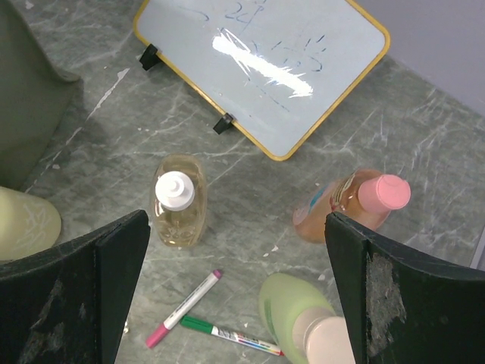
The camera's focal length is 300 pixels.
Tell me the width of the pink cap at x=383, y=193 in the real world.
About 3 centimetres.

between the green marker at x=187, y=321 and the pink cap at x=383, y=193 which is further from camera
Probably the green marker.

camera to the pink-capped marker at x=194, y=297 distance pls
Around 38 centimetres.

